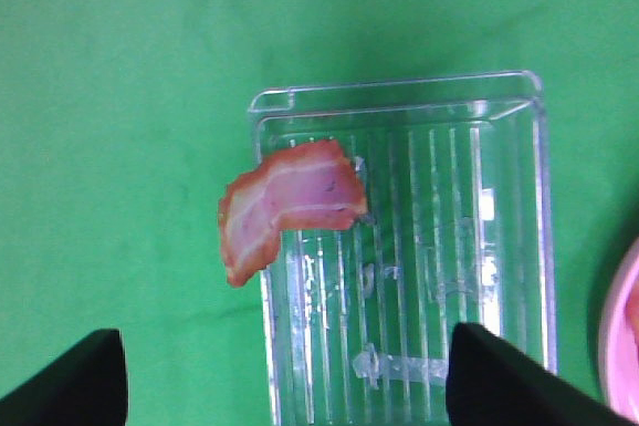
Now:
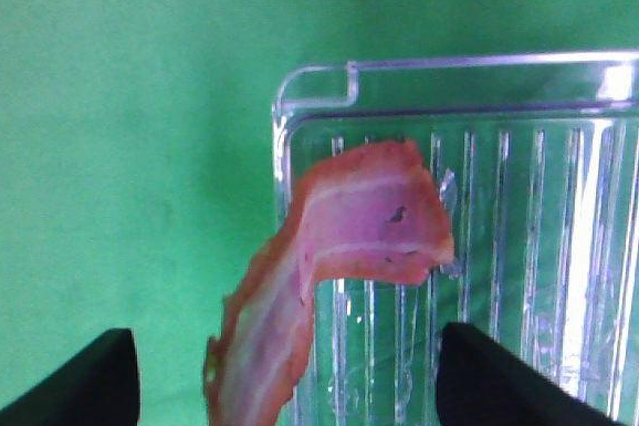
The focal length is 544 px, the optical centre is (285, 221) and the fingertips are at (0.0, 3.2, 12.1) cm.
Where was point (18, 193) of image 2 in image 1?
[86, 184]
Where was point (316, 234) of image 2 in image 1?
[280, 197]
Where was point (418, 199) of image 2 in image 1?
[342, 176]
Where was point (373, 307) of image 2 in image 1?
[321, 249]
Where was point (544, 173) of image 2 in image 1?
[418, 158]
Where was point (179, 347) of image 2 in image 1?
[193, 284]
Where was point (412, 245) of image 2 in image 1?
[341, 204]
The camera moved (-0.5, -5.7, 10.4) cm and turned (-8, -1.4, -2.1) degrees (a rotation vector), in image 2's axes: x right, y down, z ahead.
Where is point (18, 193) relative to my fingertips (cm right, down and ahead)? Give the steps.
In image 1: (86, 184)
Lens distortion: small
Corrected for the turn = (86, 184) rotated by (8, 1.4, 2.1) degrees = (100, 100)
Shift in y = 100 - 193 = -93 px
Pixels from centre = 100 - 221 = -121 px
Depth = (focal length * move down - pixels from centre * move ahead) / shift = (544 * (-5.7) - (-121) * 10.4) / (-93) = (-3100.8 - (-1258.4)) / (-93) = -1842.4 / (-93) = 19.8 cm
Right of the camera = (x - centre x) * depth / focal length = (18 - 285) * 19.8 / 544 = -9.7 cm
Down from the camera = (y - centre y) * depth / focal length = (193 - 221) * 19.8 / 544 = -1.0 cm
Offset = (right, down, depth) - fingertips = (-9.7, -1.0, 19.8) - (0.0, 3.2, 12.1) = (-9.7, -4.2, 7.7) cm
Between the fingers? no
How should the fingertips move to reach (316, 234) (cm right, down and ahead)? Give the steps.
In image 1: (280, 197)
Lens distortion: small
Corrected for the turn = (280, 197) rotated by (8, 1.4, 2.1) degrees = (296, 120)
Shift in y = 120 - 234 = -114 px
Pixels from centre = 120 - 221 = -101 px
Depth = (focal length * move down - pixels from centre * move ahead) / shift = (544 * (-5.7) - (-101) * 10.4) / (-114) = (-3100.8 - (-1050.4)) / (-114) = -2050.4 / (-114) = 18.0 cm
Right of the camera = (x - centre x) * depth / focal length = (316 - 285) * 18.0 / 544 = 1.0 cm
Down from the camera = (y - centre y) * depth / focal length = (234 - 221) * 18.0 / 544 = 0.4 cm
Offset = (right, down, depth) - fingertips = (1.0, 0.4, 18.0) - (0.0, 3.2, 12.1) = (1.0, -2.8, 5.9) cm
Between the fingers? no
